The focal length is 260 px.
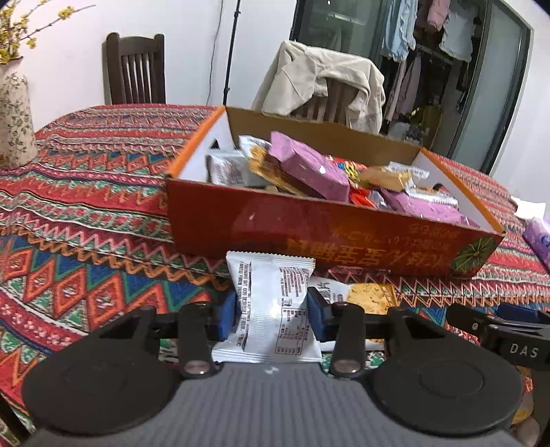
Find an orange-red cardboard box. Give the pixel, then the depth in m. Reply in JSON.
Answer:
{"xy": [309, 234], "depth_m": 0.183}

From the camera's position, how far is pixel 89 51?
457 millimetres

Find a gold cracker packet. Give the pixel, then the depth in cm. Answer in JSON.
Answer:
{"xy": [370, 297], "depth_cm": 18.1}

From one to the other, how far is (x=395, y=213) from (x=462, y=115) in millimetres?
2537

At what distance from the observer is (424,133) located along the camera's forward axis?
3.227m

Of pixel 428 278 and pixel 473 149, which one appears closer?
pixel 428 278

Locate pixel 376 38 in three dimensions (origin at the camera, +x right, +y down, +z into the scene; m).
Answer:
(0.781, -1.436, 1.423)

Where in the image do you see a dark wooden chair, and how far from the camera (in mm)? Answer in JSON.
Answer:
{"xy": [136, 69], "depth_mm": 714}

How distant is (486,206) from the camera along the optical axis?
0.429 metres

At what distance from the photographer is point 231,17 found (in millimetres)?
1222

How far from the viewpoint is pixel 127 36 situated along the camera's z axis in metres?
0.601

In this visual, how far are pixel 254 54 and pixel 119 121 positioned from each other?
4.595 ft

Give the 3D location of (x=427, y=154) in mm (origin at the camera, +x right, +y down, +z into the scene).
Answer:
(248, -119, 346)

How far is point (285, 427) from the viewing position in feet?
0.130

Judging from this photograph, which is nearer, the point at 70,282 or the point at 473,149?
the point at 70,282

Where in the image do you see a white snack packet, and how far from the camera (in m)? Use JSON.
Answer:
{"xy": [271, 295], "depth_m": 0.140}

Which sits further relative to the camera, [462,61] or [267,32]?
[462,61]

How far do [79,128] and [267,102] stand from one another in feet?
2.663

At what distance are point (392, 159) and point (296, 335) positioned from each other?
0.348 meters

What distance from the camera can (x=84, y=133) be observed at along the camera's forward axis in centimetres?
38.8

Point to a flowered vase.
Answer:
(13, 116)

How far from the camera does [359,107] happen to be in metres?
1.013
